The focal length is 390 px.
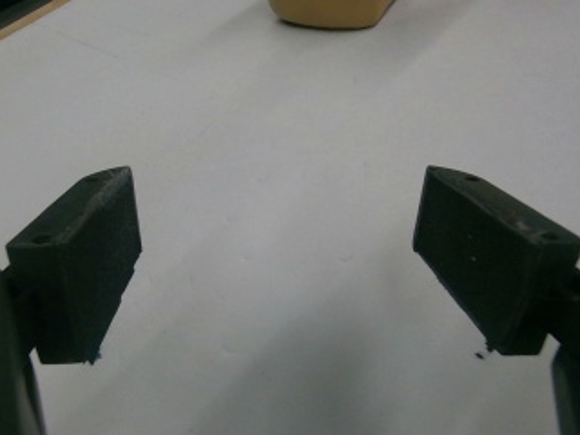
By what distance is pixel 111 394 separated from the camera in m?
0.125

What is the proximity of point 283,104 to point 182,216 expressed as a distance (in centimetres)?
8.2

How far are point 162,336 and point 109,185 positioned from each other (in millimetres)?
66

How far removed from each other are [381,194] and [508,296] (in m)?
0.082

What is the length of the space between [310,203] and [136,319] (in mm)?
81

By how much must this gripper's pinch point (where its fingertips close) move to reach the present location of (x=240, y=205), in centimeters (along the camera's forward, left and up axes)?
(5.9, 1.7, 0.0)

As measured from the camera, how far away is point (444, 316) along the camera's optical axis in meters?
0.126

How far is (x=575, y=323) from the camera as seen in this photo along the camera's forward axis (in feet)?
0.247

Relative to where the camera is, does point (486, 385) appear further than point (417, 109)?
No

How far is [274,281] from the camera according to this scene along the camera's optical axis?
0.142m

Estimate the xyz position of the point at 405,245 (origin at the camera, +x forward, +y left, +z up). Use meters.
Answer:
(0.144, -0.040, -0.010)

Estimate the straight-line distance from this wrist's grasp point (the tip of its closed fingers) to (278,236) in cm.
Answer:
4.8

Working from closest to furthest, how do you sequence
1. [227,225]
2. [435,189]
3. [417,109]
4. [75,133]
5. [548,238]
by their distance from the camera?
[548,238] < [435,189] < [227,225] < [417,109] < [75,133]

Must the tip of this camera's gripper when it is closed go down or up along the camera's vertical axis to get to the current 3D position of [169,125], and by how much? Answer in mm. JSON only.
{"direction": "up", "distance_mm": 45}

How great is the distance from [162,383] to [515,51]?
0.714 feet

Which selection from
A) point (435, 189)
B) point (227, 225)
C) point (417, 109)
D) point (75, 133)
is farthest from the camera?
point (75, 133)

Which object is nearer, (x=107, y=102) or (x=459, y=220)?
(x=459, y=220)

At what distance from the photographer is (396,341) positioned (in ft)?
0.405

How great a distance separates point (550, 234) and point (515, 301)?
14 millimetres

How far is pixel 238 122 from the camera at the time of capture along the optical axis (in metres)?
0.203

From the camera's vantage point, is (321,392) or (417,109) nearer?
(321,392)

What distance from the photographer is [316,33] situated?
245 millimetres

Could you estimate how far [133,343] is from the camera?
0.442 ft

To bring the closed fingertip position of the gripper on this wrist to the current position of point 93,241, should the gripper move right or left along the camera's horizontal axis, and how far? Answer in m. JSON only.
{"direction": "left", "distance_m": 0.037}

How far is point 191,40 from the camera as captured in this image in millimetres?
267

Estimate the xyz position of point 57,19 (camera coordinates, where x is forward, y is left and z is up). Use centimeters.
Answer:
(34.1, 21.3, 18.2)

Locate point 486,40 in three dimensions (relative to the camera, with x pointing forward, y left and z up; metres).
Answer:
(0.211, -0.101, 0.091)
